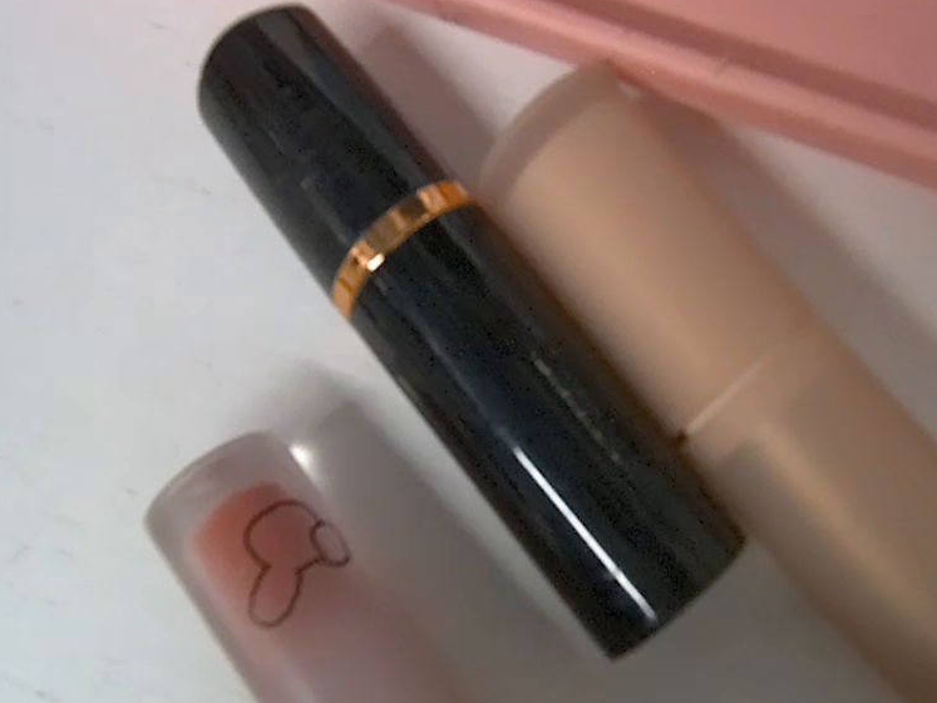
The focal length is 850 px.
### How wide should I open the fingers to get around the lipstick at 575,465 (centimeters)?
1.9 cm

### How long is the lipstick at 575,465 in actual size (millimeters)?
78 mm

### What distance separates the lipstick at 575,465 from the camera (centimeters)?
8.8 cm

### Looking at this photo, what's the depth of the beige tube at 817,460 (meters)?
0.086 m

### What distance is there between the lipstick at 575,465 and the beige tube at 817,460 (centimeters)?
2.4 cm

